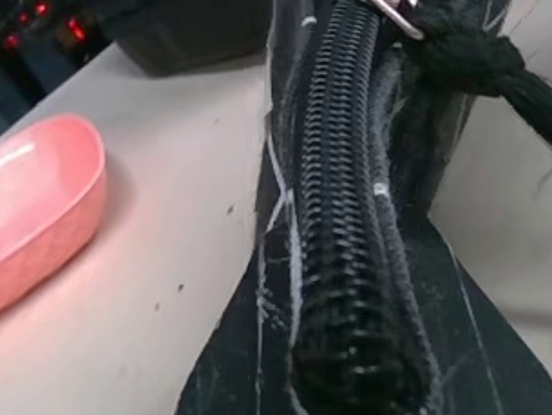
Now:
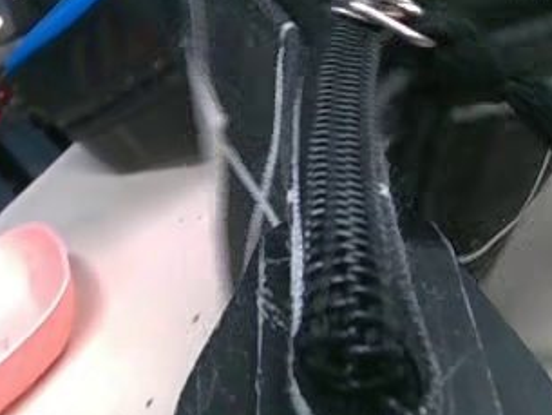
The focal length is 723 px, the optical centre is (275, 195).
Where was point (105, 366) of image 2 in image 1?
[138, 249]
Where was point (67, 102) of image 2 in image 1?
out of view
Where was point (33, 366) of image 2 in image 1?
[64, 246]
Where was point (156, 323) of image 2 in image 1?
[191, 211]
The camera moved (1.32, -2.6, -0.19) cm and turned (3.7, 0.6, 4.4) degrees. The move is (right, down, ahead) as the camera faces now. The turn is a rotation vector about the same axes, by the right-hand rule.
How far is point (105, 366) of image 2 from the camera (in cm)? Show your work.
Same point in image 1: (138, 249)
Lens distortion: small
With the camera's turn undone = (138, 249) rotated by (-3.7, -0.6, -4.4) degrees = (135, 307)
Parallax in y = 307 - 366 = -59 px
Pixels from centre = 307 - 195 = 112 px
Depth = (focal length * move down - pixels from centre * move ahead) / parallax = (723 * (-2.6) - 112 * (-0.19)) / (-59) = (-1879.8 - (-21.28)) / (-59) = -1858.52 / (-59) = 31.5 cm
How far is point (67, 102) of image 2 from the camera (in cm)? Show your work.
Same point in image 1: out of view, so can't triangulate
Depth by eye: about 43.7 cm
